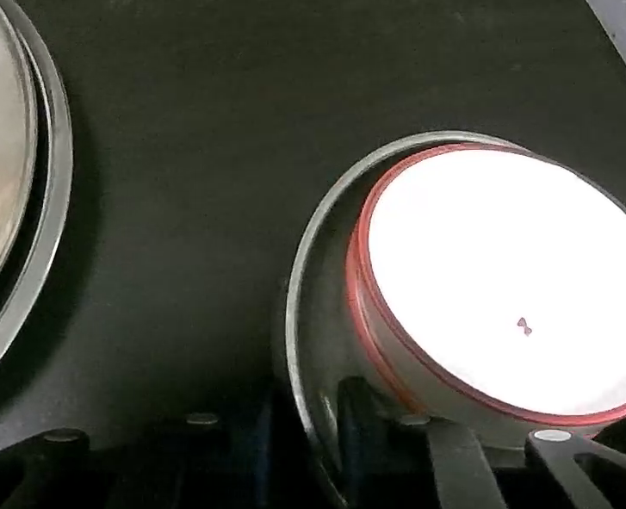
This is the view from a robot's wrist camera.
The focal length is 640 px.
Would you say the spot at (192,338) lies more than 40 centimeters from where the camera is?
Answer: No.
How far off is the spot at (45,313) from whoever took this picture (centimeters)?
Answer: 17.2 centimeters.
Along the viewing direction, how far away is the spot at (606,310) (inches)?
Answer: 5.4 inches.
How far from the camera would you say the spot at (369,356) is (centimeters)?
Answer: 13.2 centimeters.
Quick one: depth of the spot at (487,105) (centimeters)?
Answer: 26.5 centimeters.
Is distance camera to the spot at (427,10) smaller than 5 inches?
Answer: No.
